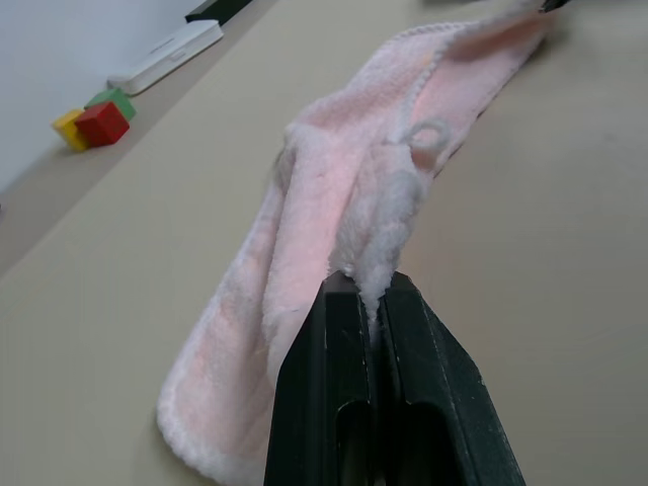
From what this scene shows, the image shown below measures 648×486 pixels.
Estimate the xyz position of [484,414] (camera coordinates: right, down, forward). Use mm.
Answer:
(24, 25, 58)

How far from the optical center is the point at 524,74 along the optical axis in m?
0.291

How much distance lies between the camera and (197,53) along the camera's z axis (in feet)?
2.217

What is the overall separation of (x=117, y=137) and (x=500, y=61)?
0.468 m

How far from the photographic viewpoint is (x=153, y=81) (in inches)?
25.04

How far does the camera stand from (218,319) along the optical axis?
19.7 cm

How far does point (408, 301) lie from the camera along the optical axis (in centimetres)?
7.3

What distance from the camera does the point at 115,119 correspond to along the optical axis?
1.728 ft

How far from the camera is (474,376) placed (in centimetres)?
6.4

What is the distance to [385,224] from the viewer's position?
0.293 feet

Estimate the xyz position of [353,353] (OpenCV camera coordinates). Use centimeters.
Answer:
(0.5, 1.8, 6.4)

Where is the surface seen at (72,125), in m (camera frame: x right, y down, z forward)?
(-0.336, -0.159, 0.526)

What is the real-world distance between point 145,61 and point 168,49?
0.143 ft

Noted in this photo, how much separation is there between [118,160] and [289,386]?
0.496 m

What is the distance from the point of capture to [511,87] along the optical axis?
283 mm
